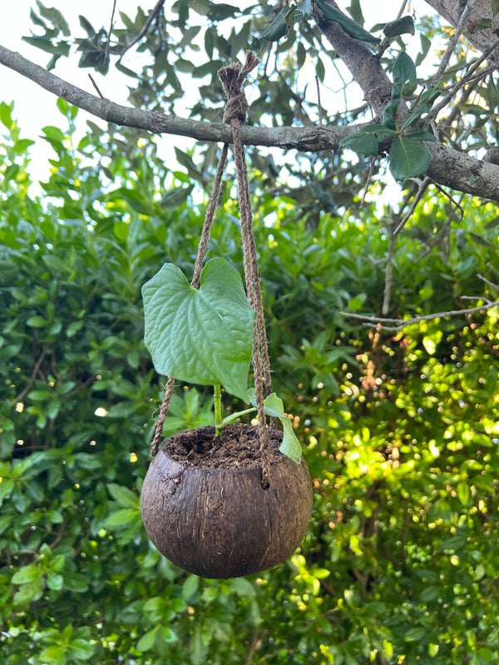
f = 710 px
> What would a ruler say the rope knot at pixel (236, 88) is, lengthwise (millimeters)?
Approx. 55 millimeters.
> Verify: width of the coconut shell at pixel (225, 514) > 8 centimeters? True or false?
True.
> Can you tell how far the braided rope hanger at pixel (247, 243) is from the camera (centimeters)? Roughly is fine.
Approx. 50 centimeters.
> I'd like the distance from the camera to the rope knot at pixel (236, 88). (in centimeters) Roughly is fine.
Approx. 52 centimeters.
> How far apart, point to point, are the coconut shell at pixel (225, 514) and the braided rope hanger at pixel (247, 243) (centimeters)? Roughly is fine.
Approx. 19 centimeters.
